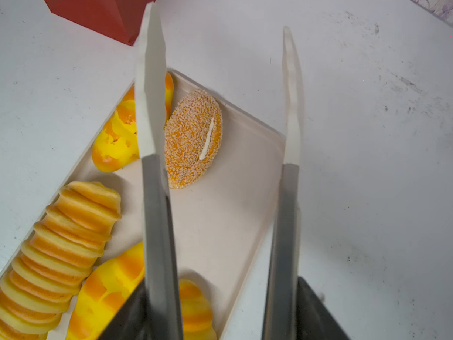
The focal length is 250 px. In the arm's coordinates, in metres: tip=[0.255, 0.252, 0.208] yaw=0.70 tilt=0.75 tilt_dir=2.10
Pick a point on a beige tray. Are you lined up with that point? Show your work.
Beige tray: at (227, 219)
Going straight down, the gripper lands at: (192, 246)
Offset right in the image: about 0.040 m
Offset up in the image: about 0.029 m
Image right, in the arm's axes = (cos(yaw), sin(yaw)) = (cos(0.70), sin(0.70)) = (0.765, 0.644)
Image up, in the arm's axes = (-sin(yaw), cos(yaw)) = (-0.644, 0.765)
Move = offset right * image right + offset up * image up = 0.040 * (0.765, 0.644) + 0.029 * (-0.644, 0.765) = (0.012, 0.048) m
New position = tip + move = (0.255, 0.252) + (0.012, 0.048) = (0.267, 0.300) m
Distance to move = sqrt(0.012^2 + 0.048^2) = 0.049 m
Lined up (within 0.02 m)? 0.049 >= 0.02, so no
